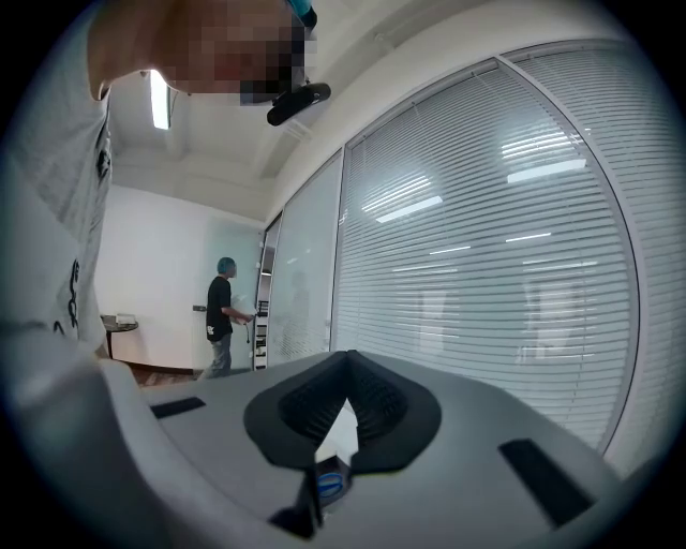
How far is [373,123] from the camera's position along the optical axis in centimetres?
78.8

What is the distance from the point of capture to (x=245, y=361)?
1.97m

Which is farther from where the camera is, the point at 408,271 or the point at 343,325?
the point at 343,325

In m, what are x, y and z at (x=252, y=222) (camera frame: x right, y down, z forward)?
(-1.407, -0.775, 2.231)

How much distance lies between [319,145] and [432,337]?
5.774 feet

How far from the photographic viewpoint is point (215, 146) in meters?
1.68

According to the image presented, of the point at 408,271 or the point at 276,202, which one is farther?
the point at 276,202

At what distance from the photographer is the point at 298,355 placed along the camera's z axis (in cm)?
99.5

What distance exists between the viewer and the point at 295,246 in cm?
128.1

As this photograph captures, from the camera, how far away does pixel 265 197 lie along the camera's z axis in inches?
95.41

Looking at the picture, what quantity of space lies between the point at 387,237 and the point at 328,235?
40.9 cm

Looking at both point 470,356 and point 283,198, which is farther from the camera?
point 283,198

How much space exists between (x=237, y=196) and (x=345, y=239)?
2.37 m

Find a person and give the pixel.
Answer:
(222, 310)

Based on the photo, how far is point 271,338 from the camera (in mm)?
1404

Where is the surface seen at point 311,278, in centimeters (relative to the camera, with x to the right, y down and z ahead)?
(-20.7, 3.3, 100.5)

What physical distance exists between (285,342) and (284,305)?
0.30 meters

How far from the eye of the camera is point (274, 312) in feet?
4.61
